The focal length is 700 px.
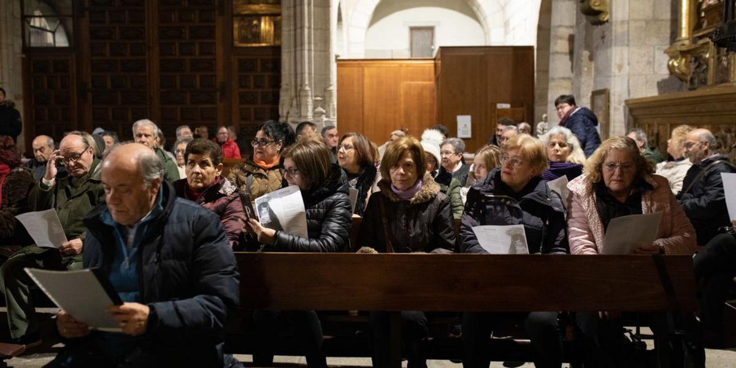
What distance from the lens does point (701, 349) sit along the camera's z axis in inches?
133

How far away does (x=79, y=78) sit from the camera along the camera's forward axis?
14.4 meters

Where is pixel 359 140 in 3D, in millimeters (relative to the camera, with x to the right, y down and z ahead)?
(-65, -322, 5164)

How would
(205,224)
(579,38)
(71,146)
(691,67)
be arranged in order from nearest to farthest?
(205,224)
(71,146)
(691,67)
(579,38)

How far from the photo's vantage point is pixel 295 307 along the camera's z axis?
295cm

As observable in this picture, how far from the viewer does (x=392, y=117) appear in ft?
47.9

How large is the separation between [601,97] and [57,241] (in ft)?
23.5

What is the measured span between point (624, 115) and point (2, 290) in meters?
7.16

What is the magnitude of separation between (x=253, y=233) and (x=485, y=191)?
117 cm

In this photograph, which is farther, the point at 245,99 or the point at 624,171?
the point at 245,99

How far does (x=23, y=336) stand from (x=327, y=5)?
9789mm

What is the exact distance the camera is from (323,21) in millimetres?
13156

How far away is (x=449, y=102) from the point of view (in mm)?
12922

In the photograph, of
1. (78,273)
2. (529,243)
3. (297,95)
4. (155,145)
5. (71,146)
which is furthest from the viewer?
(297,95)

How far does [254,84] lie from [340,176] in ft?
36.3

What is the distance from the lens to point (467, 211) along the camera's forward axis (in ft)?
11.7

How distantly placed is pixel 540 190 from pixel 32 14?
1362 cm

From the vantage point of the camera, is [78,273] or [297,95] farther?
[297,95]

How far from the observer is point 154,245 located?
2.45 meters

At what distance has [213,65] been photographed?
14320mm

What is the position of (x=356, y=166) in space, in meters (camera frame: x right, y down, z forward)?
(-0.09, -0.13, 5.17)

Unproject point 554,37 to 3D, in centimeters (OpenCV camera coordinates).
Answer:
(310, -245, 1173)

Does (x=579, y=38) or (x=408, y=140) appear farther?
(x=579, y=38)
